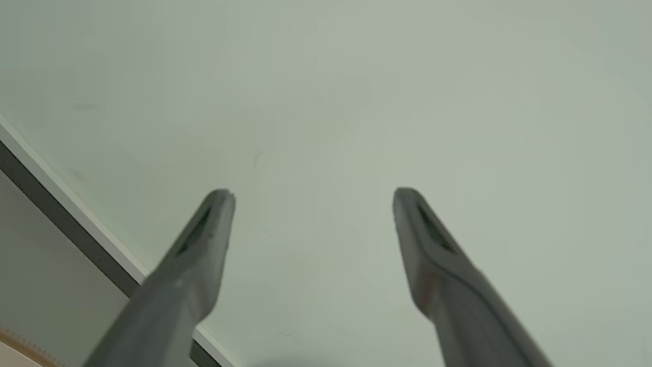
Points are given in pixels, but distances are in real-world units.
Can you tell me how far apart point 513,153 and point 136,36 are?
1.990ft

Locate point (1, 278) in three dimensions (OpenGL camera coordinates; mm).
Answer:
(-465, -137, -524)

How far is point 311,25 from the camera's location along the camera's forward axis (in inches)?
21.21

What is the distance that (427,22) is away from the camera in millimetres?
549

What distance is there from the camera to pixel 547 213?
27.80 inches

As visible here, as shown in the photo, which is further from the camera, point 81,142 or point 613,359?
point 613,359

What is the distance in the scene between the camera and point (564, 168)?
667 millimetres

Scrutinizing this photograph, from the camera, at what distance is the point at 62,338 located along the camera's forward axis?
0.57 metres

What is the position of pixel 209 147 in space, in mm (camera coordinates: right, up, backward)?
(-185, 57, -609)

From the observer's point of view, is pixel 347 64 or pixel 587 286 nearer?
pixel 347 64

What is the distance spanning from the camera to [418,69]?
22.75 inches

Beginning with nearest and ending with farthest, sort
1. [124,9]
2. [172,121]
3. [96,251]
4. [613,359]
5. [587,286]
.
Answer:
[124,9] → [172,121] → [96,251] → [587,286] → [613,359]

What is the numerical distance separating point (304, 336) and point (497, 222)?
1.435ft

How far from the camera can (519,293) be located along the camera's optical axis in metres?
0.79

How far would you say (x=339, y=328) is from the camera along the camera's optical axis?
2.632ft

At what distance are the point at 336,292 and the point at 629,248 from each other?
1.817 feet

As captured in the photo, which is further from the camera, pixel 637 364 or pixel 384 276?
pixel 637 364

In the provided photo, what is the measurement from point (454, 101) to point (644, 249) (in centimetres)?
49.5

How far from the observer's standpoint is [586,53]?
0.58m

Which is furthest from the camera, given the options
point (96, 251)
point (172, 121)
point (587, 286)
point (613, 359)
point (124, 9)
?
point (613, 359)

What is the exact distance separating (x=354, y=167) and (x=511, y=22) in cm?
30.8

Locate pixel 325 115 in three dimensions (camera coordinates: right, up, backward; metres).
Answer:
(-0.001, 0.105, -0.599)

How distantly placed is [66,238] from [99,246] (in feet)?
0.19
